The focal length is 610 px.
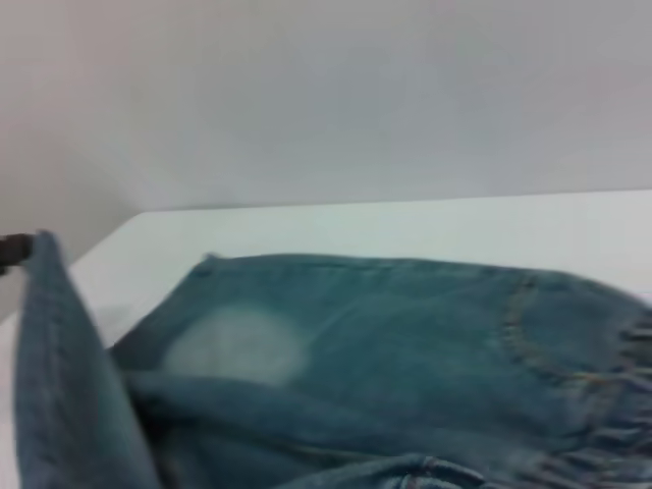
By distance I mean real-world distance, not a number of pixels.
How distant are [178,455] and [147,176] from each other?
461 mm

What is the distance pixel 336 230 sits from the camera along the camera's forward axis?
54.7 cm

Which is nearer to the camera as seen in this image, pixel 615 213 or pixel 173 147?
pixel 615 213

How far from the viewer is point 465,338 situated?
14.00 inches

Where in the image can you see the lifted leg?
[71, 387]

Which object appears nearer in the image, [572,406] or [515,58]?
[572,406]

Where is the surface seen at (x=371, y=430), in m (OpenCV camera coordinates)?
(0.020, 0.098, 0.330)

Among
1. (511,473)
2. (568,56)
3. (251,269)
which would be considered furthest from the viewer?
(251,269)

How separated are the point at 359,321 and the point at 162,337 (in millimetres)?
207

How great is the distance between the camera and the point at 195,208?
760mm

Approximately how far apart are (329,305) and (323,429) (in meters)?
0.121

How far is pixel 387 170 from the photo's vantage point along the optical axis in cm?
51.6

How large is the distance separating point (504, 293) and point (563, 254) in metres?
0.045

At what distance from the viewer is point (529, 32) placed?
376 millimetres

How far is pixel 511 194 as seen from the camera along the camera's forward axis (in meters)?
0.460

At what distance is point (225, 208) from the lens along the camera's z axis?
717mm

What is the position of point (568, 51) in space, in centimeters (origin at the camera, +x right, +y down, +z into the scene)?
(14.1, -11.6, 37.2)

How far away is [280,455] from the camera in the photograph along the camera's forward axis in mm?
350
